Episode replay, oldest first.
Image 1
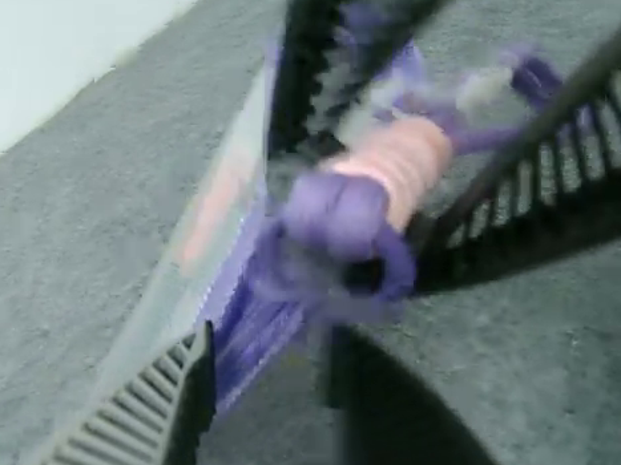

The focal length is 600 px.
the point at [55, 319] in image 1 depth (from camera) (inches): 13.9
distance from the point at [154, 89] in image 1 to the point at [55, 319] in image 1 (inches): 9.7
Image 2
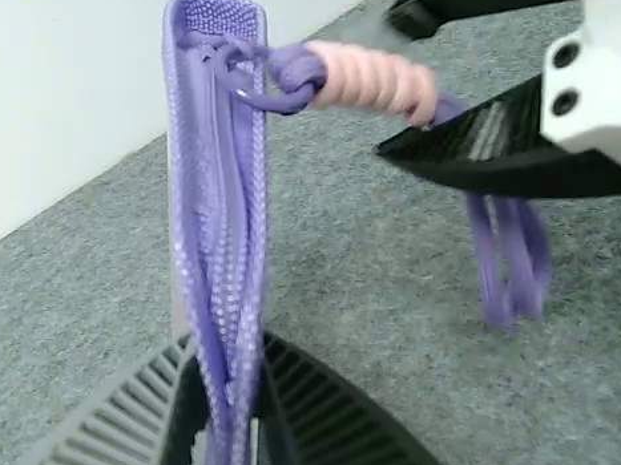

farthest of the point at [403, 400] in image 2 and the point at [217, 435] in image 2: point at [403, 400] in image 2
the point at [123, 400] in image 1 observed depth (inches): 3.9
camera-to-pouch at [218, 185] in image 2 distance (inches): 4.8
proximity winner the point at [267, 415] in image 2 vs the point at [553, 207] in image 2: point at [267, 415] in image 2
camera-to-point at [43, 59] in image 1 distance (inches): 20.4
